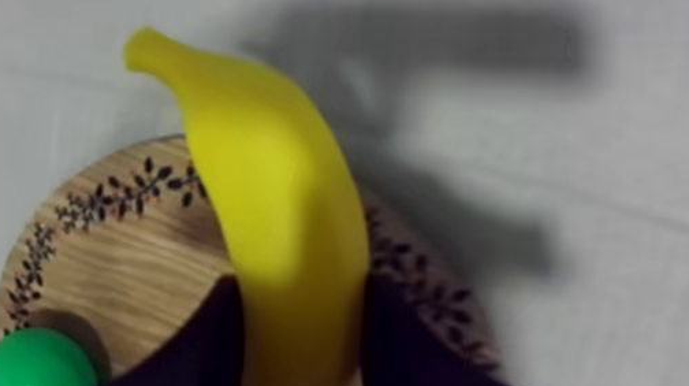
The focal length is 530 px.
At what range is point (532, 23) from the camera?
0.224m

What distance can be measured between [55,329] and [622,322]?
0.989 ft

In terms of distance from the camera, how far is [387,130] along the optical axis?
0.776 feet

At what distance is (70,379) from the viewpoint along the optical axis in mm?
229

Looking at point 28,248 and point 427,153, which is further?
point 28,248

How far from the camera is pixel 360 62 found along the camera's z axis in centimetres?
23.7

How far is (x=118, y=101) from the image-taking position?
25.8 centimetres

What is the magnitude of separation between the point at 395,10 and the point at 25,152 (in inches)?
8.71

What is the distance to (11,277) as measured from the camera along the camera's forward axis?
0.266 metres

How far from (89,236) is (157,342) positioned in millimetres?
67

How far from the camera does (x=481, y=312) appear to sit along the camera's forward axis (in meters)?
0.222

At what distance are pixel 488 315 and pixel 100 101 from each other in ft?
0.733

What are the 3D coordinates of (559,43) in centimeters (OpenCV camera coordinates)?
(9.9, -6.8, 22.2)

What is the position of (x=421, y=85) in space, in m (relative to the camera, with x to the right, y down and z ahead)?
(0.035, -0.048, 0.233)

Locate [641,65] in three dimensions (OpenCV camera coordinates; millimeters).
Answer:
(140, -60, 217)

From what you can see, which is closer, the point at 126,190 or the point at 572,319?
the point at 572,319

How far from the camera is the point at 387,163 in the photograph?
0.779 feet

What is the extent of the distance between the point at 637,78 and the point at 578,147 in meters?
0.045

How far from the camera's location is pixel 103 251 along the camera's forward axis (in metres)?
0.257

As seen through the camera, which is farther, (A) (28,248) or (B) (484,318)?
(A) (28,248)

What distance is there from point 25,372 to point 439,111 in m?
0.235
